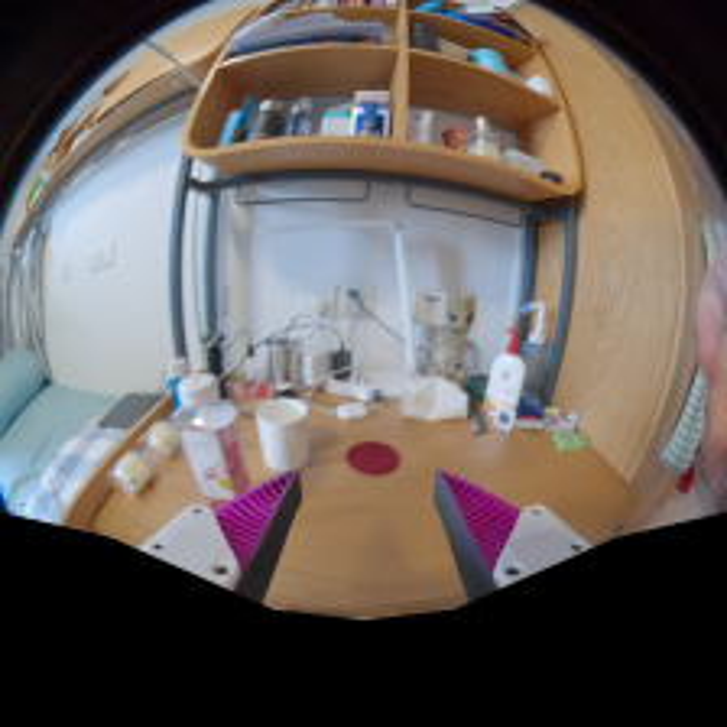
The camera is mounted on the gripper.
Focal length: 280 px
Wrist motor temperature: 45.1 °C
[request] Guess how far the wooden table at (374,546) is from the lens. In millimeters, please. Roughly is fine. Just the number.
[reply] 268
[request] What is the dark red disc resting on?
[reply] The wooden desk
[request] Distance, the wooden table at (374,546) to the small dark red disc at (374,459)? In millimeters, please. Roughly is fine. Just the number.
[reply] 168
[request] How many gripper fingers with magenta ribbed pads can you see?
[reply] There are two gripper fingers with magenta ribbed pads.
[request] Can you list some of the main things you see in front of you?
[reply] I see a white cup, a dark red disc, several bottles, cables, a wooden desk and a wooden shelf unit.
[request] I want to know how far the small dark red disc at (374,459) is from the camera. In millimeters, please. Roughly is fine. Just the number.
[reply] 427
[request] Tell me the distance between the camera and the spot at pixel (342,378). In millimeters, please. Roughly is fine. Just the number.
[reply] 655
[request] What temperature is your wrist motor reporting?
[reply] 45.1 °C
